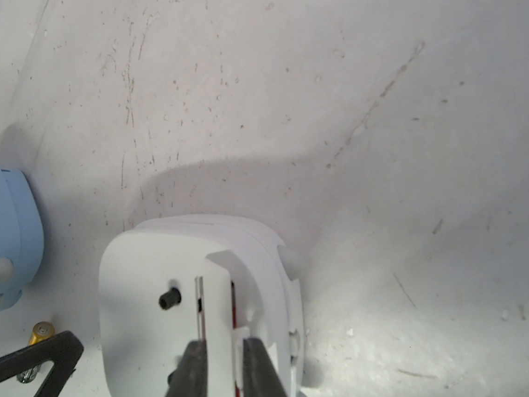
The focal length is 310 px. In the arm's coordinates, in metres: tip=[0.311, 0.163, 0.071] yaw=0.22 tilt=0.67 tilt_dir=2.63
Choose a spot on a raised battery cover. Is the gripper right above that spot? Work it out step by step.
Raised battery cover: at (218, 306)
Spot straight below the gripper: (249, 329)
Offset right in the image ≈ -0.012 m
Offset up in the image ≈ 0.006 m
Image right, in the arm's axes = (cos(yaw), sin(yaw)) = (cos(0.22), sin(0.22)) = (0.976, 0.218)
Image up, in the arm's axes = (-sin(yaw), cos(yaw)) = (-0.218, 0.976)
Move = offset right * image right + offset up * image up = -0.012 * (0.976, 0.218) + 0.006 * (-0.218, 0.976) = (-0.013, 0.003) m
Goal = tip + move = (0.311, 0.163) + (-0.013, 0.003) = (0.298, 0.166) m
Length of the move = sqrt((-0.013)^2 + 0.003^2) = 0.013 m
Lined up (within 0.02 m)? 0.013 < 0.02, so yes
